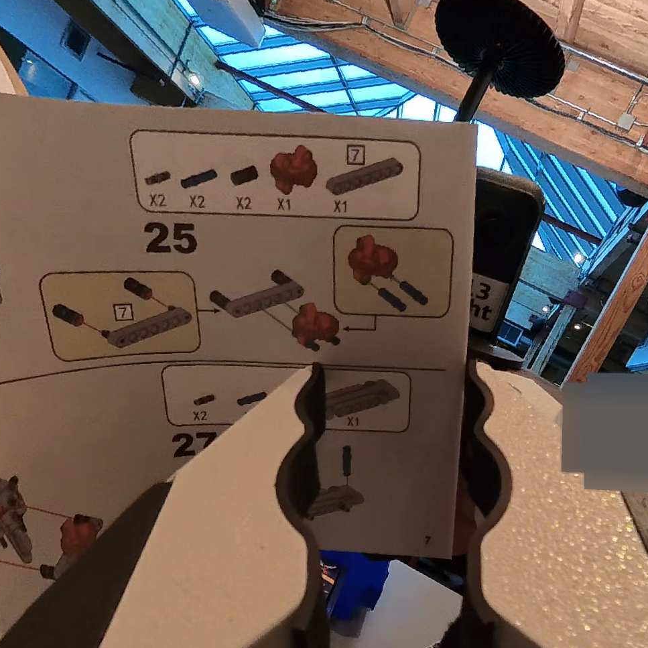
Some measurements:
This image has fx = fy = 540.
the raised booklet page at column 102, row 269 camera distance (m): 0.15
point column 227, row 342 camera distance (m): 0.15
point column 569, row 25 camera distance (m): 3.58
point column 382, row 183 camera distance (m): 0.14
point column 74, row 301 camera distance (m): 0.15
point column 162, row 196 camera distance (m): 0.14
